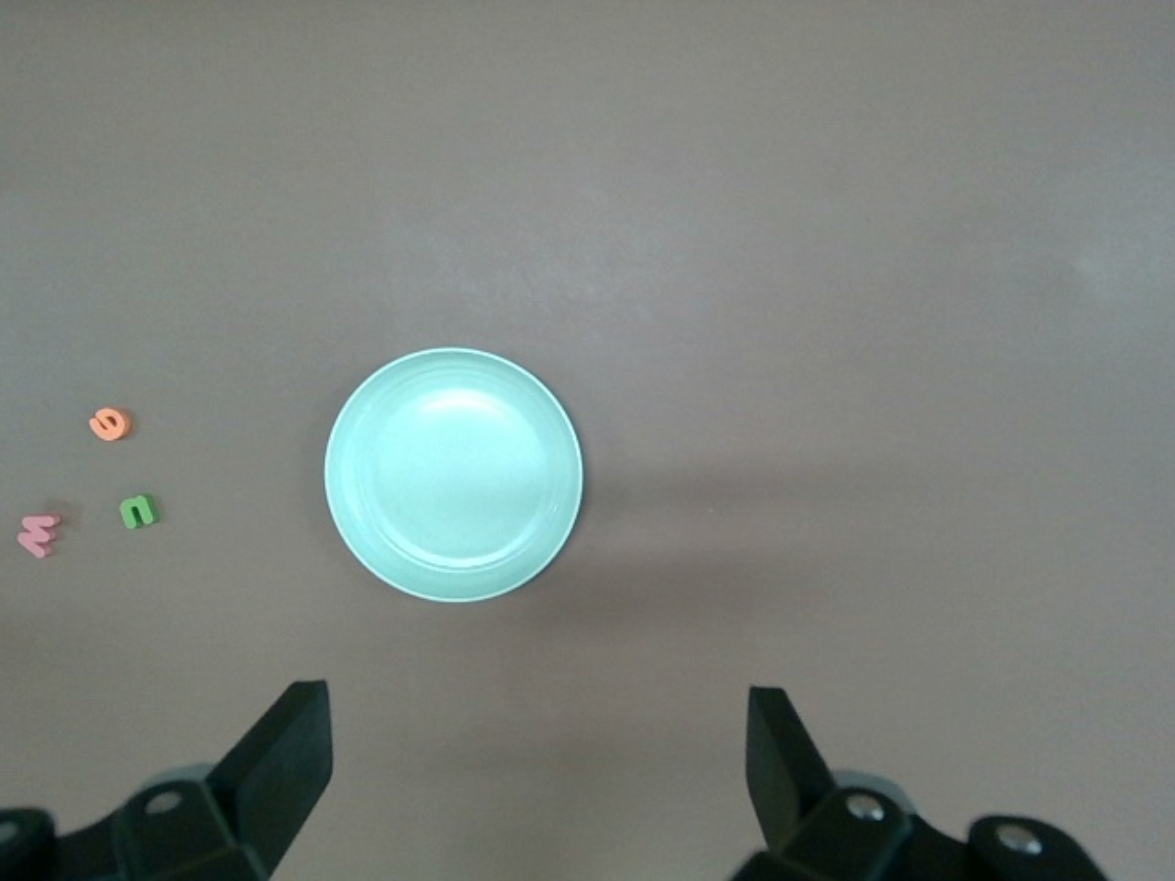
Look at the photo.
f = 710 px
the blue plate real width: 197 millimeters
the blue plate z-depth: 568 millimeters
